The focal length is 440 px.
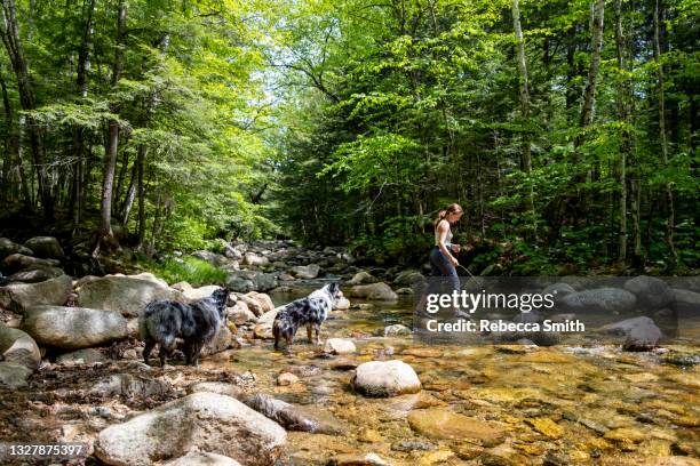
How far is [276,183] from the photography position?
3030cm

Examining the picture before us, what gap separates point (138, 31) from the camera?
37.0ft

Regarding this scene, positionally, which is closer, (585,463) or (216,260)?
(585,463)

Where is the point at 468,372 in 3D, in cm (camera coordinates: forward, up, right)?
(578, -182, 154)

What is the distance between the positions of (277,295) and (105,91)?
761 centimetres

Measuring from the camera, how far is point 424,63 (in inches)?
584

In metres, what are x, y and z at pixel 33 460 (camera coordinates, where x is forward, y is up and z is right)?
(2.93, -1.50, -2.08)

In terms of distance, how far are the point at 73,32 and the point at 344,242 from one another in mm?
23399

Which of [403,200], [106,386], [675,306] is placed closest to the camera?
[106,386]

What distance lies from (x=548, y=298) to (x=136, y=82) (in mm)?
10145

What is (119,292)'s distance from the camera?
24.4 ft

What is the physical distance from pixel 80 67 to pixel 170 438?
11.7m

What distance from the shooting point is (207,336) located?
5.96m

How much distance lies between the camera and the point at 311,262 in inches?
1002

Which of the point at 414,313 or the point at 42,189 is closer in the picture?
the point at 414,313

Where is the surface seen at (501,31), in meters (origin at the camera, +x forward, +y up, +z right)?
(19.23, 8.73, 6.55)

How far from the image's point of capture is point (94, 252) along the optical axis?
36.9 feet

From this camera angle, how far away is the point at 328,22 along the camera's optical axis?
23.8 metres

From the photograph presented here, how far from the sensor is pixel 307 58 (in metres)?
24.6

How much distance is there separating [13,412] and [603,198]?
58.4ft

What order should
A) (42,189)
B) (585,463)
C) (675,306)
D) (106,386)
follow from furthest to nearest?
(42,189) → (675,306) → (106,386) → (585,463)

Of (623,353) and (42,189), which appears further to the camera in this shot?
(42,189)

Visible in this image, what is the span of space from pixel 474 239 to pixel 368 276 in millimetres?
4113
